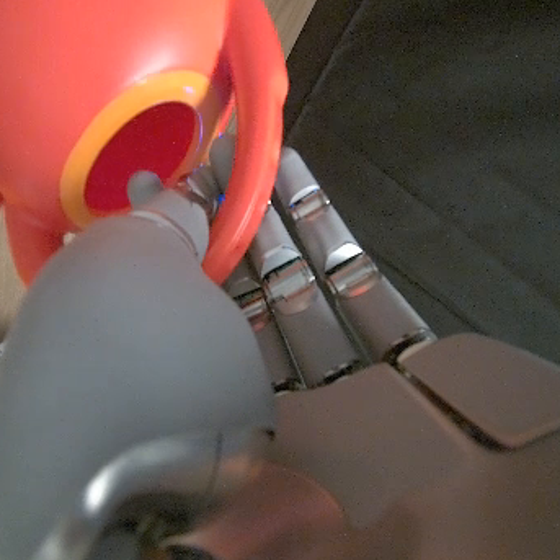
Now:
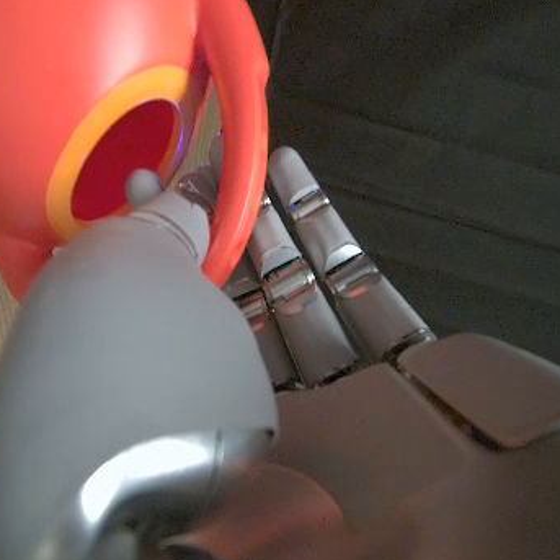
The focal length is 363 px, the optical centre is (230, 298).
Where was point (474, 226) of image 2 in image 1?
[443, 304]
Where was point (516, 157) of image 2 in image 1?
[497, 257]
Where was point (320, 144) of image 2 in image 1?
[334, 178]
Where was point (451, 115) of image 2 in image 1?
[454, 197]
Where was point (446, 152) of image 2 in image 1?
[440, 229]
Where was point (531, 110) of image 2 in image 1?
[522, 220]
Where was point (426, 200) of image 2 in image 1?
[410, 265]
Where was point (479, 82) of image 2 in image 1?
[486, 178]
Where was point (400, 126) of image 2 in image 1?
[408, 190]
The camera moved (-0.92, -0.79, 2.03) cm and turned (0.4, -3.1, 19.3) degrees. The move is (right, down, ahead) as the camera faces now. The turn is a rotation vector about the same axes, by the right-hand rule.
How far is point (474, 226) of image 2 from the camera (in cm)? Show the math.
In image 1: (443, 304)
Lens distortion: small
With the camera's turn undone = (443, 304) rotated by (-0.4, 3.1, -19.3) degrees = (460, 230)
Shift in x = 460 − 474 = -14 px
Pixels from centre = 460 − 230 = 230 px
Depth = (focal length × move right − pixels from centre × move ahead) ÷ shift = (363 × (-0.92) − 230 × 2.03) ÷ (-14) = (-333.96 − 466.9) ÷ (-14) = -800.86 ÷ (-14) = 57.2 cm
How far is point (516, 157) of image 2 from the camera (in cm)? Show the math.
In image 1: (497, 257)
Lens distortion: small, but non-square pixels can throw off triangulation
Depth by eye ≈ 51.9 cm
